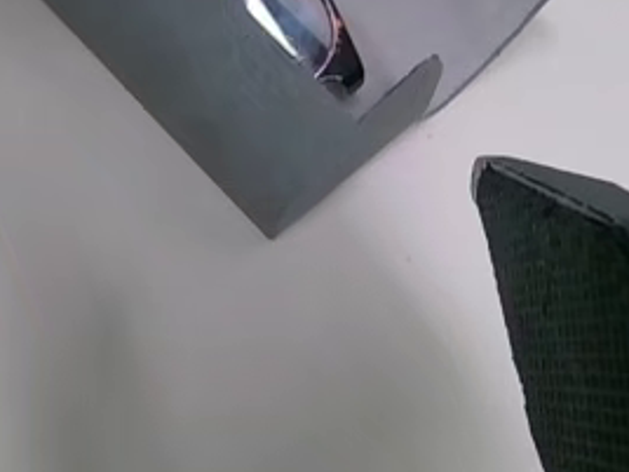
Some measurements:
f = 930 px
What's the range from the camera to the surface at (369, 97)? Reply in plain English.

In camera coordinates, the surface at (369, 97) has a depth of 23.4 cm.

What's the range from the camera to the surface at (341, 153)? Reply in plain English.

In camera coordinates, the surface at (341, 153) has a depth of 18.5 cm.

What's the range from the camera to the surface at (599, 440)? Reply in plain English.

In camera coordinates, the surface at (599, 440) has a depth of 8.3 cm.

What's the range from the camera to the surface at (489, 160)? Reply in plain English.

In camera coordinates, the surface at (489, 160) has a depth of 10.7 cm.

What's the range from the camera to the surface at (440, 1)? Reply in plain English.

In camera coordinates, the surface at (440, 1) has a depth of 24.4 cm.

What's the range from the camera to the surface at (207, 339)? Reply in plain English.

In camera coordinates, the surface at (207, 339) has a depth of 17.9 cm.

